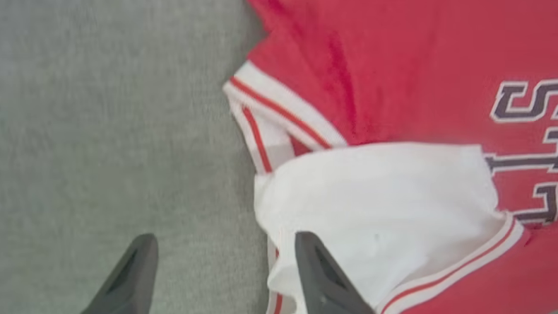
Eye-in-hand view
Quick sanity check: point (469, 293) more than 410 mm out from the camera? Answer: no
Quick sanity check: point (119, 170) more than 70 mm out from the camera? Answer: yes
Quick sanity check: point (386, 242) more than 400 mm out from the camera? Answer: no
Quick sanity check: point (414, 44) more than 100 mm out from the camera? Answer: yes
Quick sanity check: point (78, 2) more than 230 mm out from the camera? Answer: no
